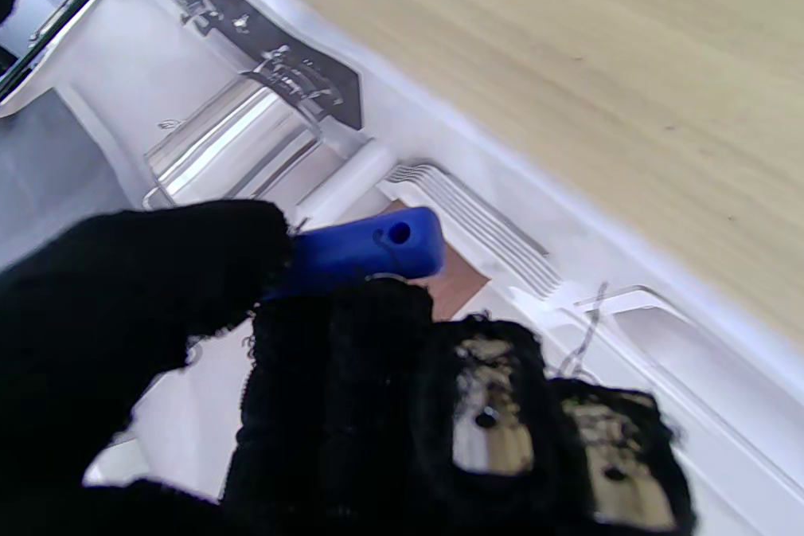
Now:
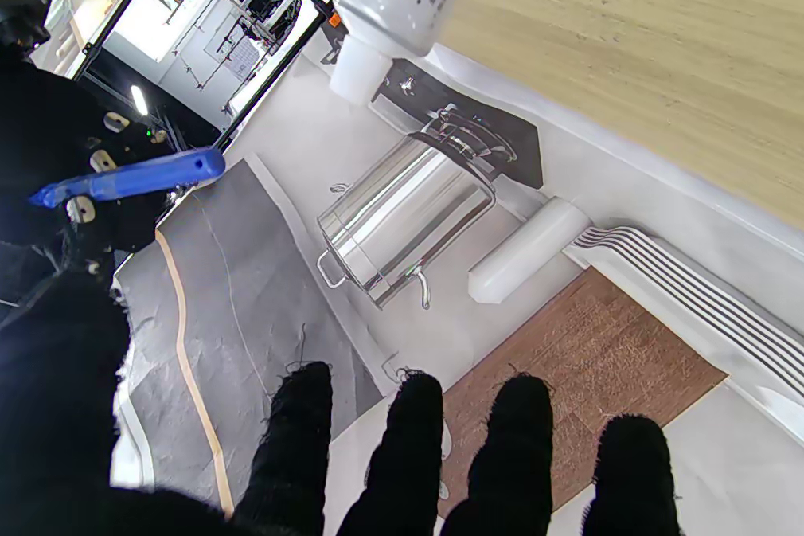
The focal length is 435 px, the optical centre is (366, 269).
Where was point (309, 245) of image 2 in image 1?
[134, 183]
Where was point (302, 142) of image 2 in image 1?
[125, 72]
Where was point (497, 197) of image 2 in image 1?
[323, 137]
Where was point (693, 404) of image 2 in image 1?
[467, 303]
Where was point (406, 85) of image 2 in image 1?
[240, 22]
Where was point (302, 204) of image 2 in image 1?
[127, 140]
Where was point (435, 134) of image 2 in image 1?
[268, 75]
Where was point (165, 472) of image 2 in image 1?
out of view
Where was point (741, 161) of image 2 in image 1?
[500, 106]
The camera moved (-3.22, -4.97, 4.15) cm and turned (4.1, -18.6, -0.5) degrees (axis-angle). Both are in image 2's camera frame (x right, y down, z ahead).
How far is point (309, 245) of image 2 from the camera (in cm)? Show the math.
Same point in image 1: (134, 183)
Lens distortion: small
Corrected for the turn = (134, 183) rotated by (-4.1, 18.6, 0.5) degrees = (295, 221)
Parallax in y = 221 − 245 = -24 px
Pixels from centre = 221 − 269 = -48 px
Depth = (focal length × move down − pixels from centre × move ahead) ÷ parallax = (435 × (-4.97) − (-48) × 4.15) ÷ (-24) = (-2161.95 − (-199.2)) ÷ (-24) = -1962.75 ÷ (-24) = 81.8 cm
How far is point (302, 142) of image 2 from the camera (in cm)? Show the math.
Same point in image 1: (125, 72)
Lens distortion: small
Corrected for the turn = (125, 72) rotated by (-4.1, 18.6, 0.5) degrees = (291, 126)
Parallax in y = 126 − 142 = -16 px
Pixels from centre = 126 − 269 = -143 px
Depth = (focal length × move down − pixels from centre × move ahead) ÷ parallax = (435 × (-4.97) − (-143) × 4.15) ÷ (-16) = (-2161.95 − (-593.45)) ÷ (-16) = -1568.5 ÷ (-16) = 98.0 cm
